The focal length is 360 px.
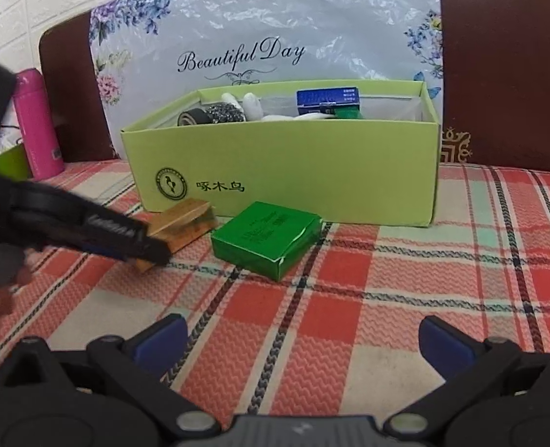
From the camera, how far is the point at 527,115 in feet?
1.058

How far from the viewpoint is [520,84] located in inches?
12.21

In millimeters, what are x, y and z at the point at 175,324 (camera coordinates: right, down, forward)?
(-34, 34, 117)

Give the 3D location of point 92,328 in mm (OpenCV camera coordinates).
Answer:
(-128, 71, 223)

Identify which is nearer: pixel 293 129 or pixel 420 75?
pixel 293 129

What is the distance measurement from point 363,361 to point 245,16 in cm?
38.2

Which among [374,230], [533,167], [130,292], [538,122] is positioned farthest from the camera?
[533,167]

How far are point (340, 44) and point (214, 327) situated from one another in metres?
0.319

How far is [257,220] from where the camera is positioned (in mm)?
277

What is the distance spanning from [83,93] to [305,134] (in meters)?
0.446

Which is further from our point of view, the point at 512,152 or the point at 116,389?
the point at 512,152

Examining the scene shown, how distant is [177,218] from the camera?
0.936 feet

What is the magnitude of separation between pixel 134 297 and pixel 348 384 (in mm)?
161

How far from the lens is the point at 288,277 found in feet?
0.807

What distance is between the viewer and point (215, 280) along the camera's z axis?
0.823 feet

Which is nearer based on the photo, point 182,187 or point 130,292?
point 130,292

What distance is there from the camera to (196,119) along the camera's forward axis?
0.317m

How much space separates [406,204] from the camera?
0.266 m

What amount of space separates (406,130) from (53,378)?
0.241 m

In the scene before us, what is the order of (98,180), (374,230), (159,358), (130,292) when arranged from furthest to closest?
(98,180), (374,230), (130,292), (159,358)

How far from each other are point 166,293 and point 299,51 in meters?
0.297

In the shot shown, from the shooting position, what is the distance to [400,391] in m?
0.159

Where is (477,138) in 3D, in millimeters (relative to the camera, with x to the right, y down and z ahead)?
(229, -99, 360)
